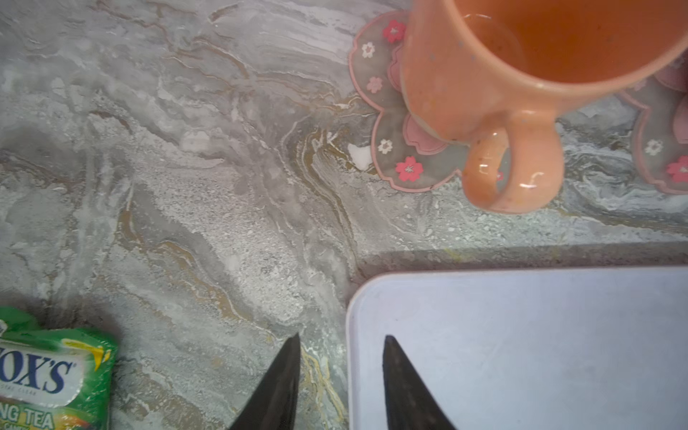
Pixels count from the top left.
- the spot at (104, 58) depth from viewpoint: 19.2 centimetres
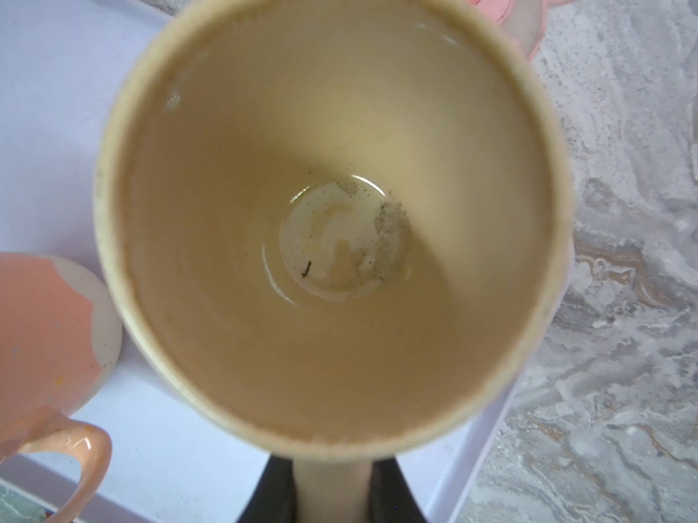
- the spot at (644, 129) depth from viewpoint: 17.6 centimetres
